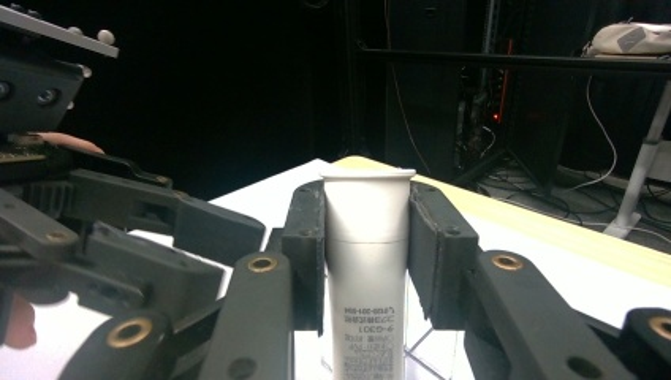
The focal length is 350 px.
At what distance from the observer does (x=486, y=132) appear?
194.0 centimetres

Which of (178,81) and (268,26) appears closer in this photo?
(178,81)

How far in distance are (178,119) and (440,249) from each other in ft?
3.826

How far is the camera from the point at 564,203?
1.626 metres

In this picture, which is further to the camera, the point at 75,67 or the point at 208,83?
the point at 208,83

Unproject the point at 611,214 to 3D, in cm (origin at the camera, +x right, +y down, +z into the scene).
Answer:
(122.6, 11.1, 151.0)

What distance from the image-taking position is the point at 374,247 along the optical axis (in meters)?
0.087

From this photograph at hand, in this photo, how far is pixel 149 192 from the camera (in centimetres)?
14.8

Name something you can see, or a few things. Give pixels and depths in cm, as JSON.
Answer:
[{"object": "white tube", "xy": [367, 262], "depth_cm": 8.8}]

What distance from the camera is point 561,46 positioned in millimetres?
1538

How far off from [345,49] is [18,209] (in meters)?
1.474

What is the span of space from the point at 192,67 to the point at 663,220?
6.419 ft

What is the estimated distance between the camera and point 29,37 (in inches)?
5.10

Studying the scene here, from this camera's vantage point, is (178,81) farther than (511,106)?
No

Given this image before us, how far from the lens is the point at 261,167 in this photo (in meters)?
1.383

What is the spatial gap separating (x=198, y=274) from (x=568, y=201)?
1.923m

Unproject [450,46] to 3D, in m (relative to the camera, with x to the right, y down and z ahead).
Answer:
(0.493, -0.609, 1.463)

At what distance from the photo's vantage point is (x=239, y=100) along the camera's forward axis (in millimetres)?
1252
